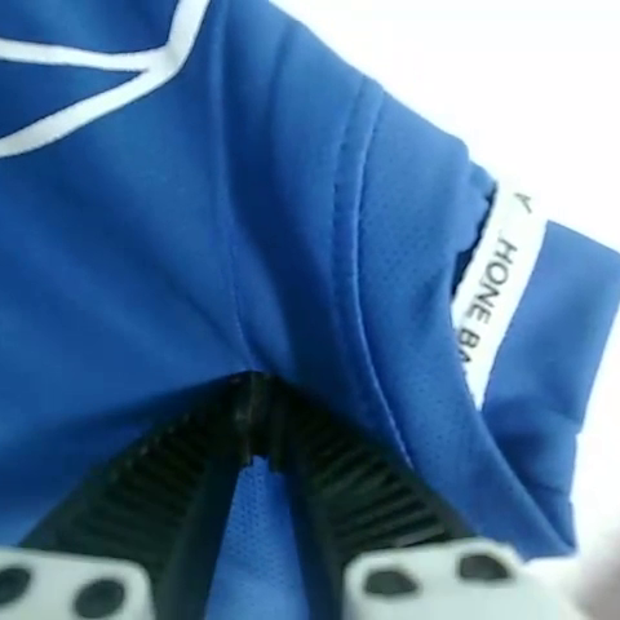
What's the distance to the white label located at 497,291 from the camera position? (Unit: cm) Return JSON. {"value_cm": 11.3}
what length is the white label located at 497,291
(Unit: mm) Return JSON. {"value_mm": 35}
